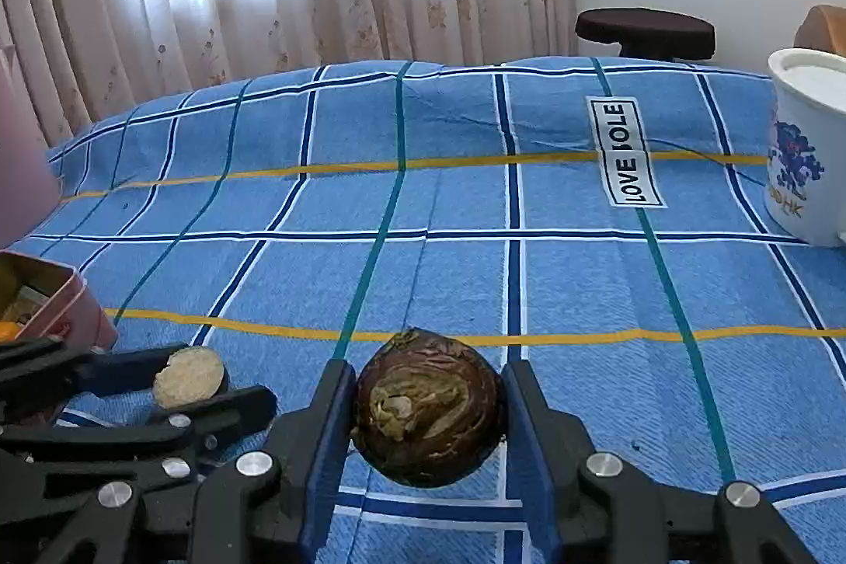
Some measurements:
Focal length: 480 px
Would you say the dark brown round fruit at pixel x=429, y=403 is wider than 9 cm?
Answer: no
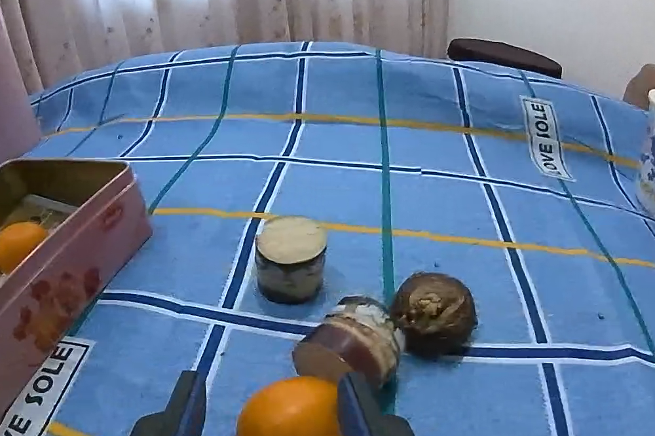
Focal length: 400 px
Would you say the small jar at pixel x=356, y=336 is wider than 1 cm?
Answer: yes
